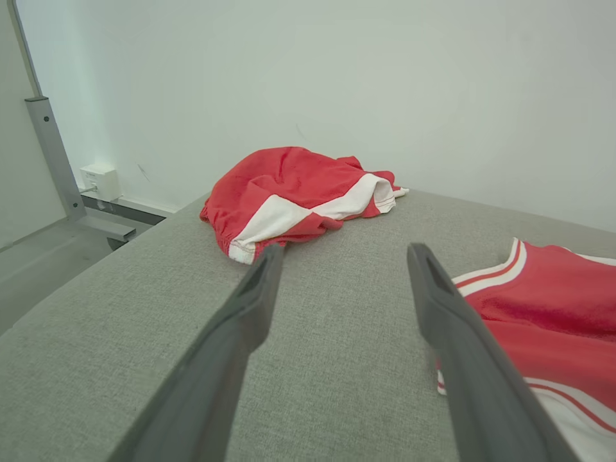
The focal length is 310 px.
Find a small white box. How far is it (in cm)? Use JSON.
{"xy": [100, 178], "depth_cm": 84.0}
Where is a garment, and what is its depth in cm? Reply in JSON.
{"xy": [328, 197], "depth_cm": 37.3}
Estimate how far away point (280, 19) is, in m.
0.598
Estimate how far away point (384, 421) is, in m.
0.195
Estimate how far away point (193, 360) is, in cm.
6.8
